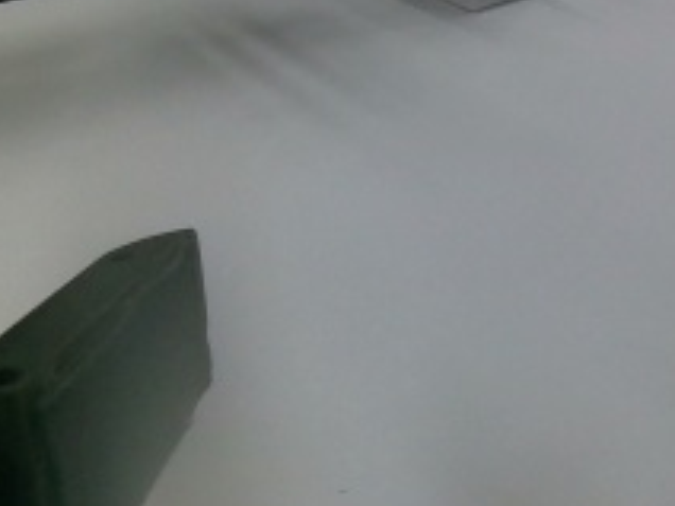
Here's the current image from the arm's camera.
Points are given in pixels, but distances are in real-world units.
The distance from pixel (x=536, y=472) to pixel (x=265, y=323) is 0.100m.
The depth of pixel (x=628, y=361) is 0.188m.
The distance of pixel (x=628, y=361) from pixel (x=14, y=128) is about 0.318m.
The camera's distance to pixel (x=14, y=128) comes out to 0.372m.
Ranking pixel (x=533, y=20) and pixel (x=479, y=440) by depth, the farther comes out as pixel (x=533, y=20).
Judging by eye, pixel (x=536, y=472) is 0.169m from the camera.
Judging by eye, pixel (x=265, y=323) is 0.231m from the camera.
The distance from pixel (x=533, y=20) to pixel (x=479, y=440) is 0.283m.
